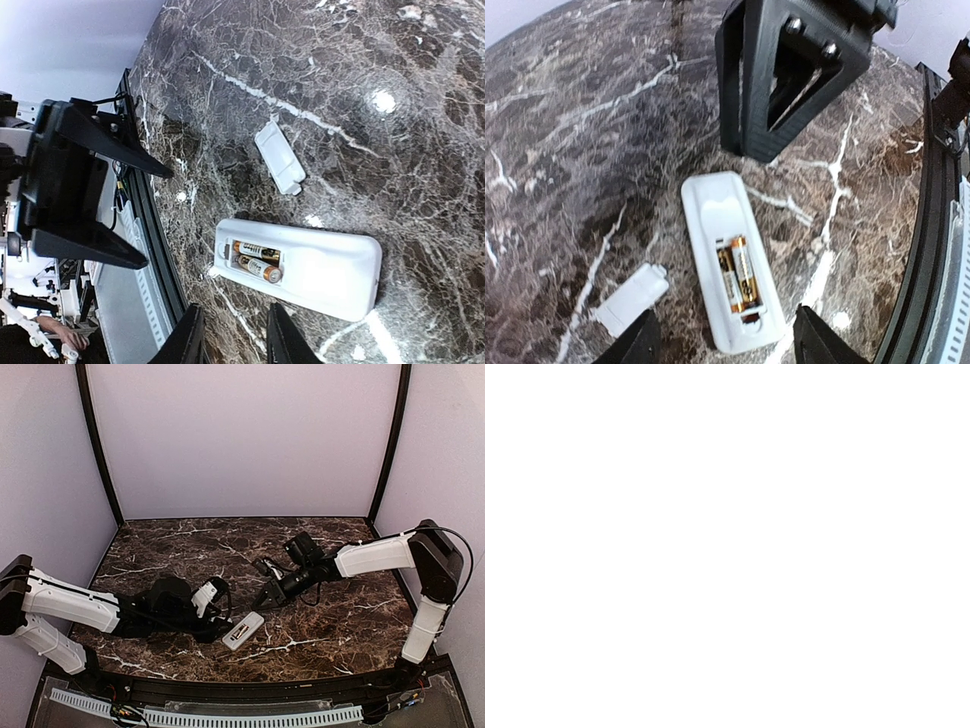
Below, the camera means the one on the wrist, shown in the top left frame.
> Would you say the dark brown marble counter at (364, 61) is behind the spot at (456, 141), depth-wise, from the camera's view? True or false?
true
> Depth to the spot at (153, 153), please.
36.7 cm
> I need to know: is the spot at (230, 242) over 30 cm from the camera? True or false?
false
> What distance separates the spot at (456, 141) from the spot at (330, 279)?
10.1 cm
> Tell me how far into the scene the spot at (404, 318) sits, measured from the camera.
10.9 cm
